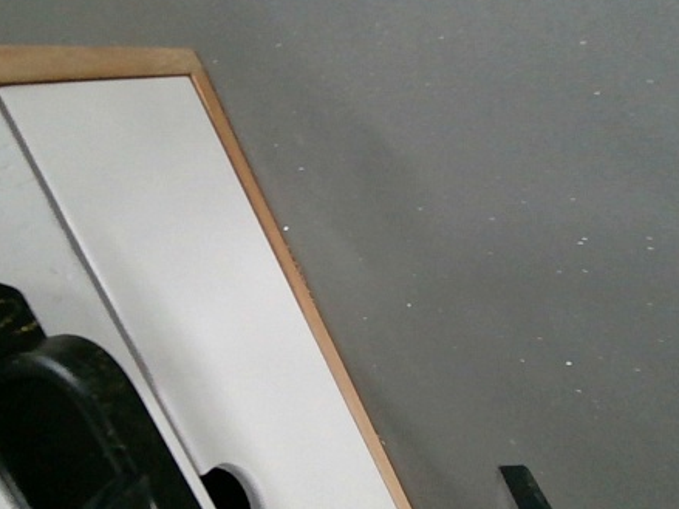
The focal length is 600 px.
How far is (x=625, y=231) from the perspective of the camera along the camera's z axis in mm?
240

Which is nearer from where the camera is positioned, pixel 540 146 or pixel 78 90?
pixel 78 90

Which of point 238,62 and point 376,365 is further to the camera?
point 376,365

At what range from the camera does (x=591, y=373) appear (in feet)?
0.86

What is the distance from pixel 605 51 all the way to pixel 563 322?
4.43 inches

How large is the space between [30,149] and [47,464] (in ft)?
0.31

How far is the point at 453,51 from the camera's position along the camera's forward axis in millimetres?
244

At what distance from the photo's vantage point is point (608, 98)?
9.00 inches

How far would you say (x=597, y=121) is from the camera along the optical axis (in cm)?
23.2

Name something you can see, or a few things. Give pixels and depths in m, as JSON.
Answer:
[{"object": "handle", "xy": [48, 413], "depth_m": 0.147}]

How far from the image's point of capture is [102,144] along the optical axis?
210mm

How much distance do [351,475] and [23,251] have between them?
0.17 metres

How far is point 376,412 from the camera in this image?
309 millimetres

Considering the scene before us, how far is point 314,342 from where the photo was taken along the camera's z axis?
0.939ft

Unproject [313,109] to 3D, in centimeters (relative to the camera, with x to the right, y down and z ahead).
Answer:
(-1.2, -6.5, 27.4)

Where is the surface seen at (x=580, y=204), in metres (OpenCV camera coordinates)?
(0.099, -0.020, 0.244)

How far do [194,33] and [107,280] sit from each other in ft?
0.48

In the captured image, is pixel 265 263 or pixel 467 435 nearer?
pixel 265 263
